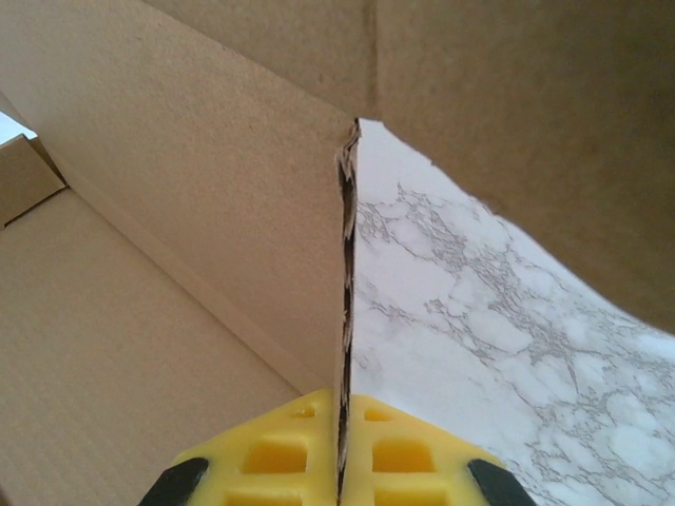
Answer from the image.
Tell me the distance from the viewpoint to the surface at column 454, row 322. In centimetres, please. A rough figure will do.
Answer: 26 centimetres
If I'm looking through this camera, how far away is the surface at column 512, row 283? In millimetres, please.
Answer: 280 millimetres
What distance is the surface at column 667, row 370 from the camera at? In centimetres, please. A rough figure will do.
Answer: 25 centimetres
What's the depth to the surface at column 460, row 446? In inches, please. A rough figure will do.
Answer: 3 inches
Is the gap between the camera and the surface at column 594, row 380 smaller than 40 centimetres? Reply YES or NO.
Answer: YES
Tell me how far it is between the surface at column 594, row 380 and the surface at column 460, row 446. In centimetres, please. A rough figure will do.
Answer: 23 centimetres
